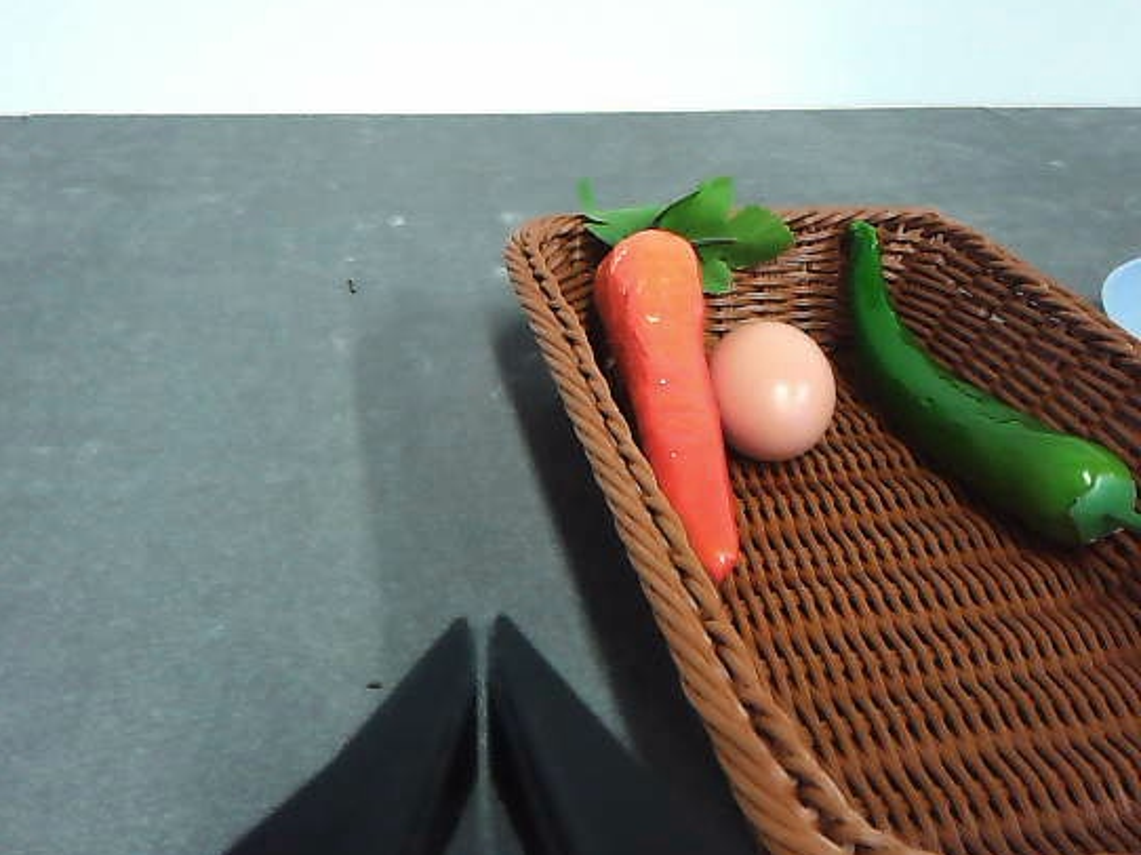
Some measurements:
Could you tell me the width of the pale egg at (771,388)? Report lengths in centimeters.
I'd estimate 4.1 cm.

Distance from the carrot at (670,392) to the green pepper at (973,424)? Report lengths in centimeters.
Roughly 10.2 cm.

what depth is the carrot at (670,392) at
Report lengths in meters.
The carrot at (670,392) sits about 0.312 m away.

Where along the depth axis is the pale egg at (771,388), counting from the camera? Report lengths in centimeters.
Somewhere near 31.8 cm.

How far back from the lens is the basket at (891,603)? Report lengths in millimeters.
It's 285 mm away.

